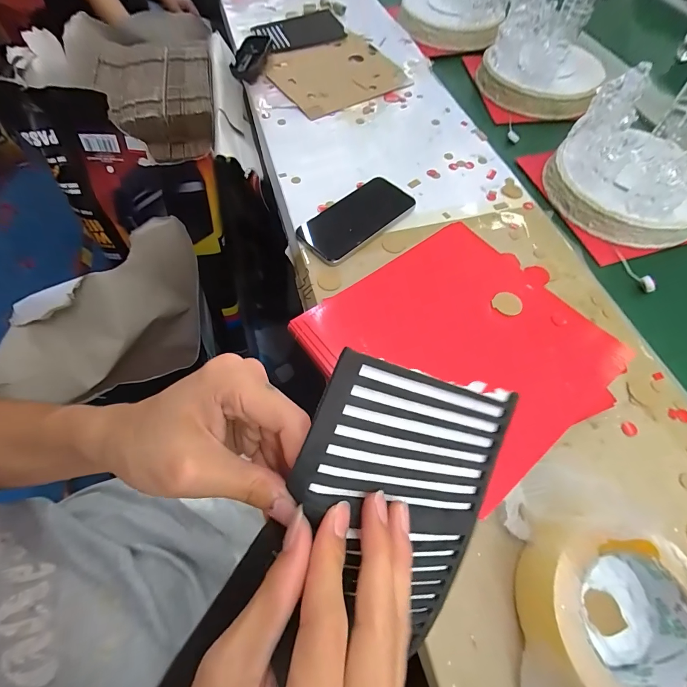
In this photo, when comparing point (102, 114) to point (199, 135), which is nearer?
point (102, 114)

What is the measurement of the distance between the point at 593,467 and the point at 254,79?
30.51 inches

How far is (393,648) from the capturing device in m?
0.129

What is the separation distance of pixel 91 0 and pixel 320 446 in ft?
4.588

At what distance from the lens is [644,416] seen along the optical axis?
0.349 metres

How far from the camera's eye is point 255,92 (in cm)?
63.9

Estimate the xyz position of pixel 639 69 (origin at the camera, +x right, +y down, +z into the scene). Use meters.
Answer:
(0.350, -0.323, 0.418)

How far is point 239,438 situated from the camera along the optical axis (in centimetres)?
19.5

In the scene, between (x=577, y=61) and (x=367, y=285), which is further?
(x=577, y=61)

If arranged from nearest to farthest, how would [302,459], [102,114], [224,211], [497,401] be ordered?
[302,459], [497,401], [102,114], [224,211]

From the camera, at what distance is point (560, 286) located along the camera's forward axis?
0.425m

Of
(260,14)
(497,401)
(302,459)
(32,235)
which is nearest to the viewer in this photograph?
(302,459)

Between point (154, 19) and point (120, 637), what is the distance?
924 mm

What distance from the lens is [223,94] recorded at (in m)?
0.656

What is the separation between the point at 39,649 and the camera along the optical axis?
239 mm

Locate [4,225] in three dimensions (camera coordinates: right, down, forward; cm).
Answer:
(-147.8, -51.3, 154.3)

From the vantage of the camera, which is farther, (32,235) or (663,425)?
(32,235)

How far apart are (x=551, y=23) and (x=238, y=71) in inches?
21.76

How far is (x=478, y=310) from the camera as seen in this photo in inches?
14.02

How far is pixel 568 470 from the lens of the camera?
0.321 meters

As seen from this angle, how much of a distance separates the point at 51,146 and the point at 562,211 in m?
0.690

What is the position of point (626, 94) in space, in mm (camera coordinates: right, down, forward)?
(351, -310, 439)

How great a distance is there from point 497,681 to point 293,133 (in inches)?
27.86
